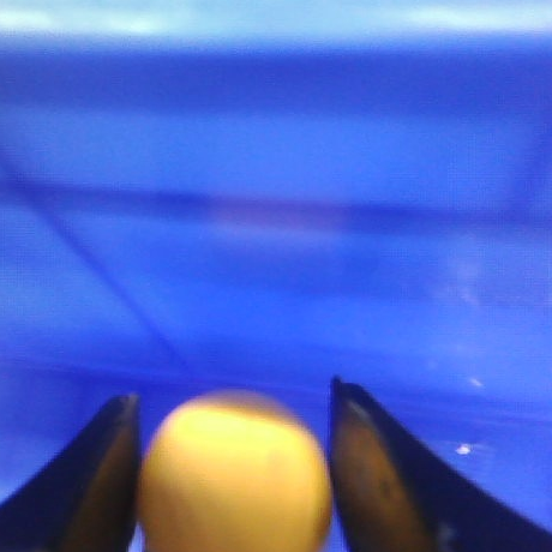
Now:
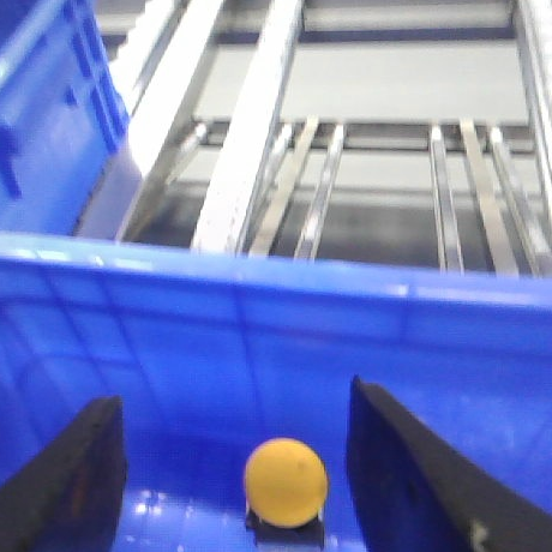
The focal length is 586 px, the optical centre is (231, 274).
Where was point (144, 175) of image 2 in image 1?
out of view
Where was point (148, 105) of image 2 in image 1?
out of view
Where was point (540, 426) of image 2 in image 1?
out of view
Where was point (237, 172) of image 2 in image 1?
out of view
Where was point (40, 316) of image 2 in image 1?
out of view
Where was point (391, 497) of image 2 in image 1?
on the gripper
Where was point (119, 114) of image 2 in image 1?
out of view
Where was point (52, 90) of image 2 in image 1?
out of view
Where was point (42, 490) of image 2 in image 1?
on the gripper
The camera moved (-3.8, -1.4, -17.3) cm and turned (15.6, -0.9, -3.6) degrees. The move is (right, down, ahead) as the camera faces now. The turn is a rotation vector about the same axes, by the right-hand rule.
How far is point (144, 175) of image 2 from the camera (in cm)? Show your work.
Match in image 1: out of view, so can't triangulate
Depth by eye: about 50.4 cm
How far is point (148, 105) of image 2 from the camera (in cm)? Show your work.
Match in image 1: out of view, so can't triangulate
Depth by eye: about 57.2 cm
